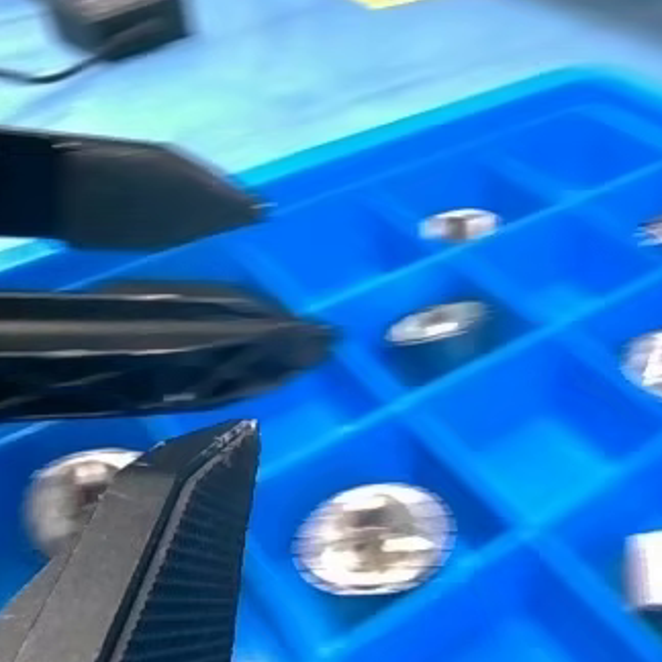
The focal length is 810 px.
- How far is the roller at column 370, row 536 from where the picture was taken (millimetres)? Answer in a sentence.
- The z-distance from the camera to the roller at column 370, row 536 is 197 mm.
- gripper aperture needed for the roller at column 370, row 536 (millimetres)? Answer in a sentence.
- To grasp the roller at column 370, row 536, the gripper must open about 40 mm.
